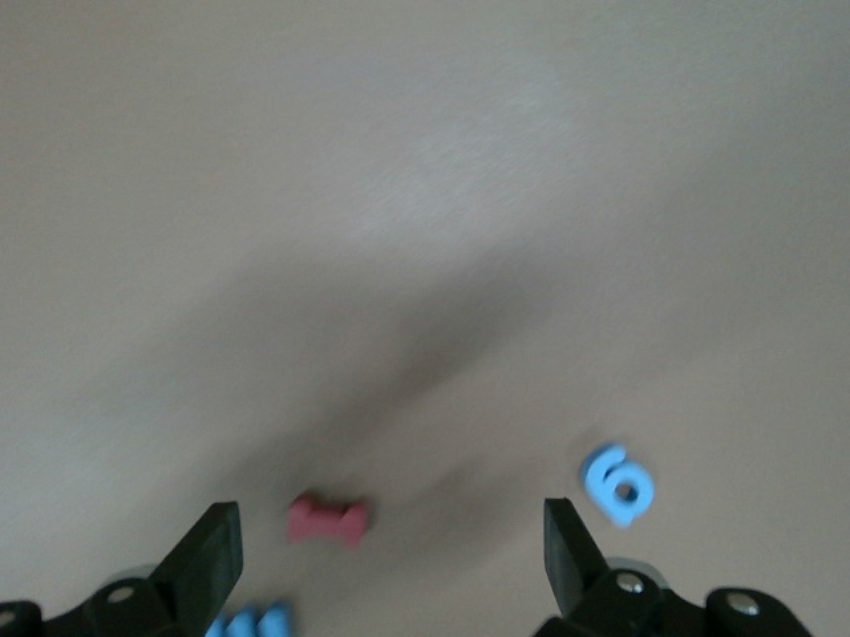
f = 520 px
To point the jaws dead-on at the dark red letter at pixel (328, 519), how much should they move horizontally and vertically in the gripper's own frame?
3.1 cm left, 3.2 cm down.
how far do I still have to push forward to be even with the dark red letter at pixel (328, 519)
5.2 cm.
